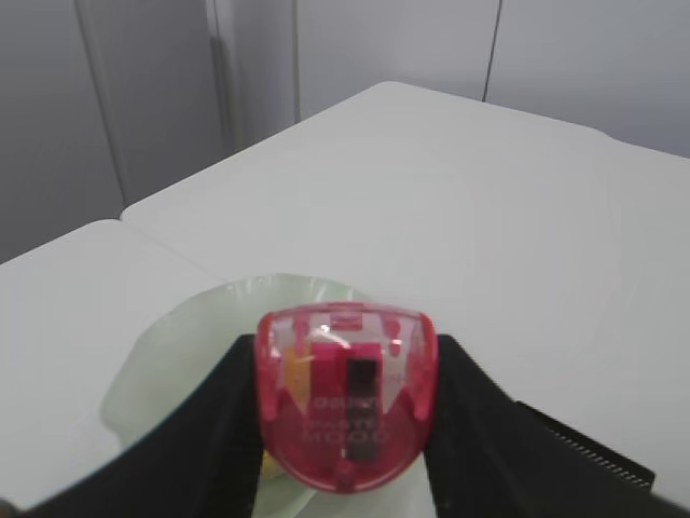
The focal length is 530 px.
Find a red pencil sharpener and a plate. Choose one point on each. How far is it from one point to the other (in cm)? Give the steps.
Red pencil sharpener: at (348, 409), depth ≈ 10.0 cm
Plate: at (195, 357), depth ≈ 44.0 cm
Difference across the image ≈ 14.2 cm
Depth difference = 44.0 - 10.0 = 34.0 cm
Straight-line distance = √(difference across the image² + depth difference²) = √(14.2² + 34.0²) = 36.8 cm
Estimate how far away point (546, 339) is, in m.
0.483
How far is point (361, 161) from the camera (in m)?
0.793
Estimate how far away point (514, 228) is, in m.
0.634
